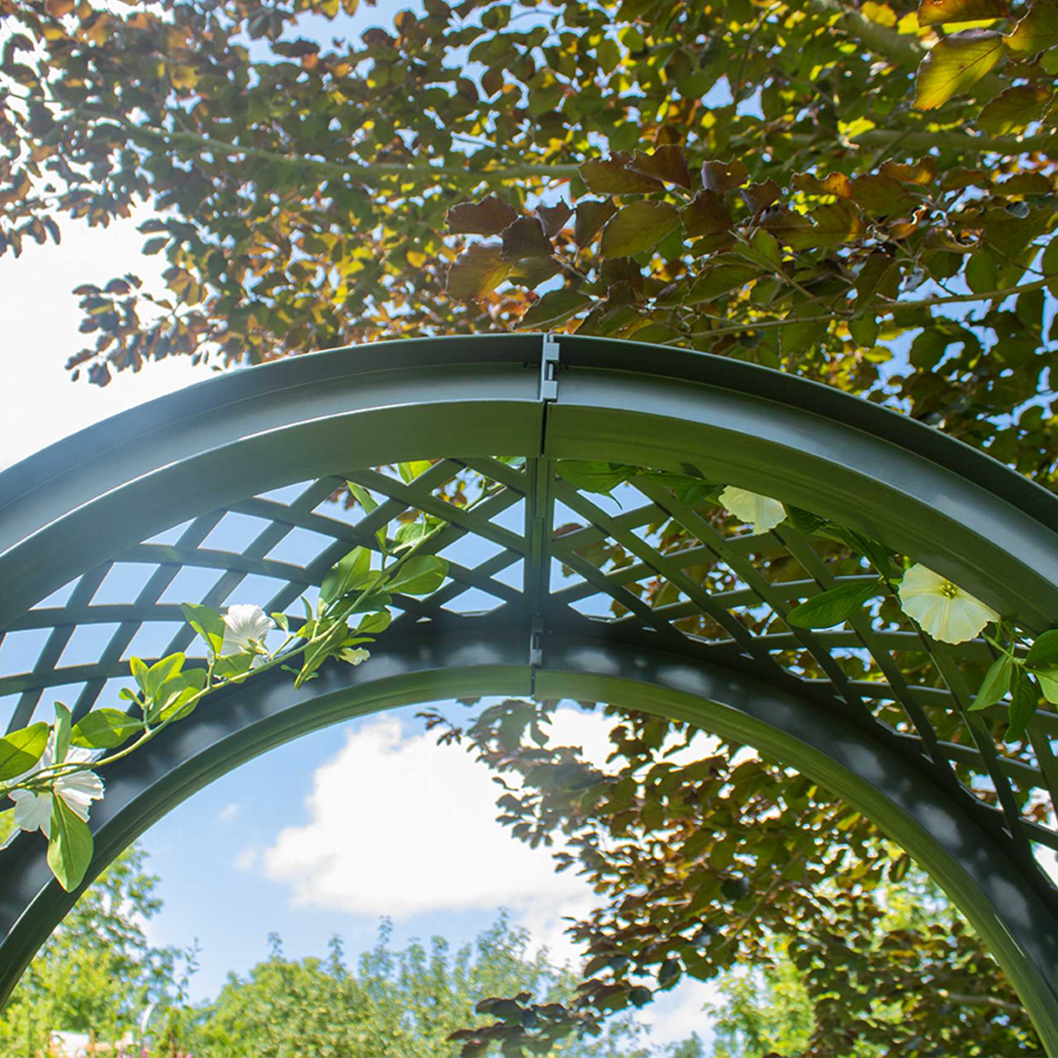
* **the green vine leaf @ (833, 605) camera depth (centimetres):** 83.3
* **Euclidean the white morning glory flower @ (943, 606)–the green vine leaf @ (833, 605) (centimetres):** 7.9
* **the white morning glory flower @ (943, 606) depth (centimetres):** 81.3
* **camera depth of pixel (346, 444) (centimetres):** 77.4
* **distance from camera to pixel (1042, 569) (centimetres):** 74.4
